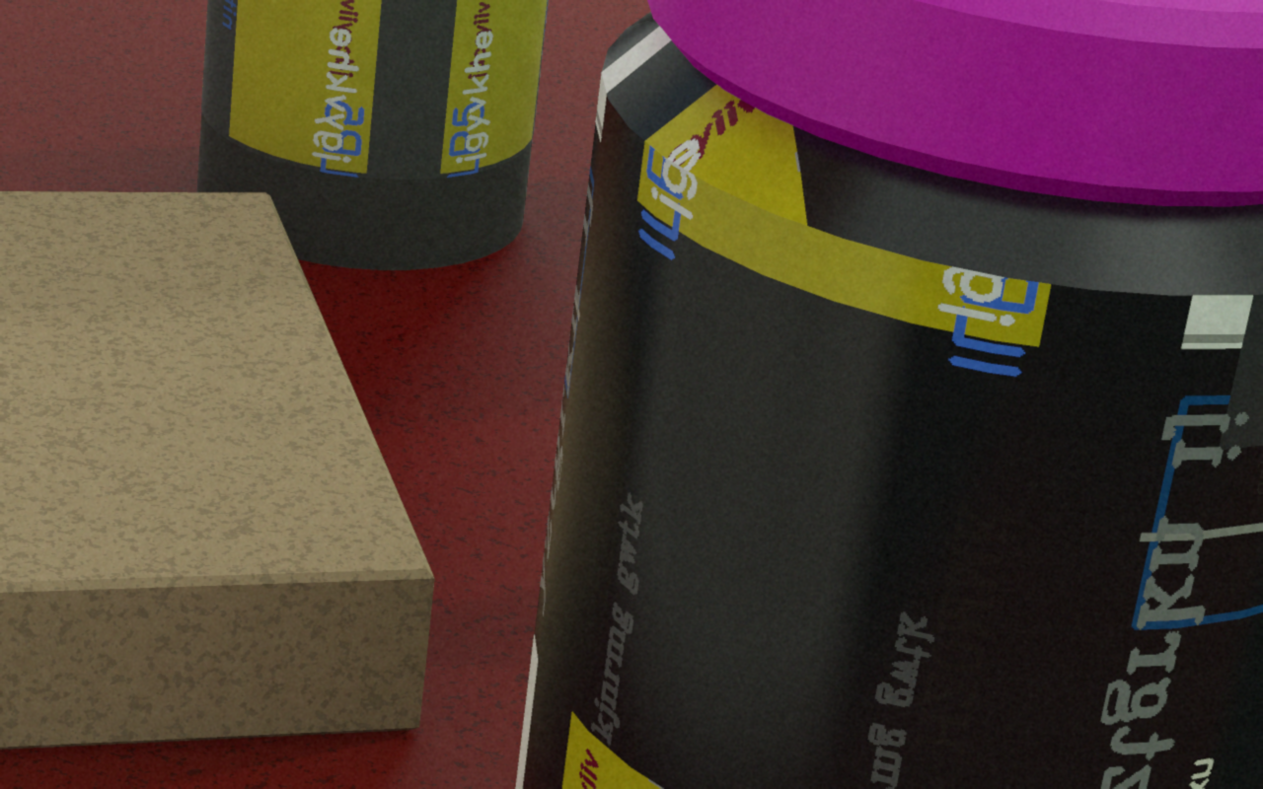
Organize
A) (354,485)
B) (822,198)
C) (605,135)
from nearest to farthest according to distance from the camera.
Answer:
(822,198) → (605,135) → (354,485)

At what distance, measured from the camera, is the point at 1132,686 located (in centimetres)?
23.2

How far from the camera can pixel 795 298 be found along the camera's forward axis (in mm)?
223

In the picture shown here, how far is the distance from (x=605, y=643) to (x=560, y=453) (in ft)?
0.061

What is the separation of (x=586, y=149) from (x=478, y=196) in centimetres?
5.8

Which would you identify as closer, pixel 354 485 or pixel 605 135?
pixel 605 135

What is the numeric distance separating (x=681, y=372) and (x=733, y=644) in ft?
0.073

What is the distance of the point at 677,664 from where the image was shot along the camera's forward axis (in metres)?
0.241

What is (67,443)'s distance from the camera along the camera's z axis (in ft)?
1.141

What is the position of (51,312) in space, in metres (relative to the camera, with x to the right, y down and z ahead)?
(-0.074, -0.010, 0.380)

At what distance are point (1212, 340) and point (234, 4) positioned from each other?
25.7cm

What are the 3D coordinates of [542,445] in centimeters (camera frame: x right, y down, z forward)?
(-1.2, 0.7, 40.9)

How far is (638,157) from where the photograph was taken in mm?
234

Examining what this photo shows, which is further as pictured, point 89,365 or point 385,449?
point 385,449

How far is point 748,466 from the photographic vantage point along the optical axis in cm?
23.0

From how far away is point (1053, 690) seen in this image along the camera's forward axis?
0.231 meters

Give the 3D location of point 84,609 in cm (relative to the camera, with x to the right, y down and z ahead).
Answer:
(-5.9, 2.3, 32.1)

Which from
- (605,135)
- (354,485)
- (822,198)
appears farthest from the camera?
(354,485)

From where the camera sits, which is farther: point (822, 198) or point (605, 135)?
point (605, 135)

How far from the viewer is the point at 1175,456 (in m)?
0.223

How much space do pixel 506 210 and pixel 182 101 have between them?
76 millimetres

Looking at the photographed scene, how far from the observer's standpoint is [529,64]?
0.460 m

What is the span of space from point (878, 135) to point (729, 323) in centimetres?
2.0
